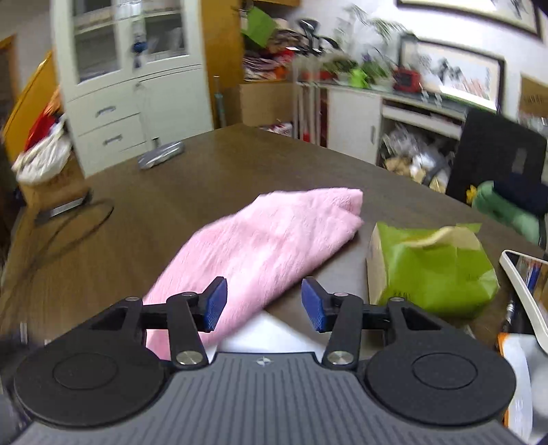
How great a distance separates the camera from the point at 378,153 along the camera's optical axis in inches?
55.59

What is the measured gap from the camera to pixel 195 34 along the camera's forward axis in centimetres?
108.9

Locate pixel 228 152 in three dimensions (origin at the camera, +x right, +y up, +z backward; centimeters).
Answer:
(-9.5, 18.1, -61.4)

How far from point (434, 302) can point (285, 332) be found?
13.9 centimetres

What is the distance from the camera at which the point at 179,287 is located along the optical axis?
0.233 metres

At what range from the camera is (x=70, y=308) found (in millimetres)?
236

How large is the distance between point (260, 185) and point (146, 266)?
9.67 inches

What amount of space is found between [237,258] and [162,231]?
0.160 m

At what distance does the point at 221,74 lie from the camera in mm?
1644

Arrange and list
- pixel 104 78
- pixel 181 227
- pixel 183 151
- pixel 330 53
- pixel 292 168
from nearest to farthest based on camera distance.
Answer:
pixel 181 227, pixel 292 168, pixel 183 151, pixel 104 78, pixel 330 53

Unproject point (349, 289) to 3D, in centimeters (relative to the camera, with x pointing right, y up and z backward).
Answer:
(8.7, -6.8, -25.7)

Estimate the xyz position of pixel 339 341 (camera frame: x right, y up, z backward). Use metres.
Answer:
(0.020, -0.032, -0.064)

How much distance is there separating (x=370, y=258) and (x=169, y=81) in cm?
135.5

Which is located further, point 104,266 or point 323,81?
point 323,81

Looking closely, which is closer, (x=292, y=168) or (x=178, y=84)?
(x=292, y=168)

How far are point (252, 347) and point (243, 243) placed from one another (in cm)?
10.9

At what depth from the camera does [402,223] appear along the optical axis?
0.344 metres

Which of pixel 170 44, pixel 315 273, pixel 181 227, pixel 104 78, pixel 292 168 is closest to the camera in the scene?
pixel 315 273

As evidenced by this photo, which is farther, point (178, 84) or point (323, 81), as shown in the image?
point (323, 81)

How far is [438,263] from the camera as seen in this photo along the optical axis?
20.3 cm

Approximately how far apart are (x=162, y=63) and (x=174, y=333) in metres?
1.436

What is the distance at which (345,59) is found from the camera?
1.543 m

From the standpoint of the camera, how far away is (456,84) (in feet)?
3.756
